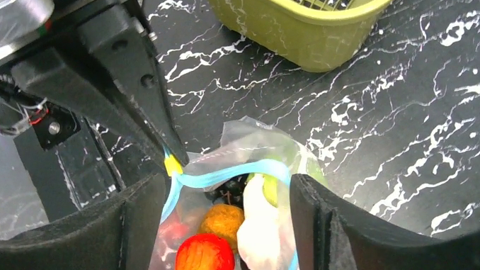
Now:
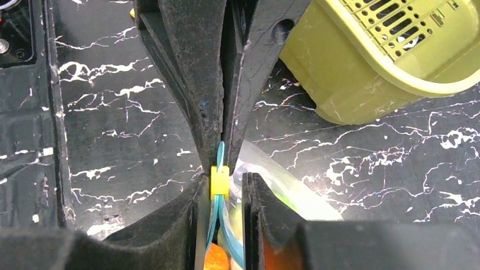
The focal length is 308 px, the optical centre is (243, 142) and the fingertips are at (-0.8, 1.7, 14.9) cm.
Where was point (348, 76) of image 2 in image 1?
[296, 34]
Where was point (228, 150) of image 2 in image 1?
[170, 149]
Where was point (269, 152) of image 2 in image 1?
[273, 121]
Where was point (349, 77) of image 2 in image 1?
[296, 34]
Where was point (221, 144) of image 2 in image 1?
[164, 149]
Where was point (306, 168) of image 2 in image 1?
[311, 121]
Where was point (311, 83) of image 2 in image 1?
[281, 49]
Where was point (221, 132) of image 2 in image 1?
[155, 145]
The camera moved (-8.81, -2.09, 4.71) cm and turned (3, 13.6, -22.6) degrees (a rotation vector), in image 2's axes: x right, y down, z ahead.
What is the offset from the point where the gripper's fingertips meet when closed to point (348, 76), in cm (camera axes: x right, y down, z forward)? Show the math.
Match in image 1: (296, 34)
Lens distortion: small
With the camera's turn undone = (296, 34) rotated by (-3, -13.6, 22.6) degrees = (257, 67)
Disparity in x = 257 − 348 = -91 px
Pixels from centre = 257 − 243 = 14 px
Depth = (focal length × move right − pixels from centre × move ahead) ÷ disparity = (308 × (-8.81) − 14 × 4.71) ÷ (-91) = (-2713.48 − 65.94) ÷ (-91) = -2779.42 ÷ (-91) = 30.5 cm
Right of the camera = (x − centre x) × depth ÷ focal length = (348 − 243) × 30.5 ÷ 308 = 10.4 cm
Down from the camera = (y − centre y) × depth ÷ focal length = (76 − 142) × 30.5 ÷ 308 = -6.5 cm
Offset = (right, down, depth) − fingertips = (10.4, -6.5, 30.5) − (-0.8, 1.7, 14.9) = (11.2, -8.2, 15.6) cm
Between the fingers? no
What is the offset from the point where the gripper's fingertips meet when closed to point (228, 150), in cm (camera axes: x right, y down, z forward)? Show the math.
Match in image 1: (170, 149)
Lens distortion: small
With the camera's turn undone = (170, 149) rotated by (-3, -13.6, 22.6) degrees = (88, 120)
Disparity in x = 88 − 228 = -140 px
Pixels from centre = 88 − 243 = -155 px
Depth = (focal length × move right − pixels from centre × move ahead) ÷ disparity = (308 × (-8.81) − (-155) × 4.71) ÷ (-140) = (-2713.48 − (-730.05)) ÷ (-140) = -1983.43 ÷ (-140) = 14.2 cm
Right of the camera = (x − centre x) × depth ÷ focal length = (228 − 243) × 14.2 ÷ 308 = -0.7 cm
Down from the camera = (y − centre y) × depth ÷ focal length = (150 − 142) × 14.2 ÷ 308 = 0.4 cm
Offset = (right, down, depth) − fingertips = (-0.7, 0.4, 14.2) − (-0.8, 1.7, 14.9) = (0.1, -1.3, -0.7) cm
Between the fingers? maybe
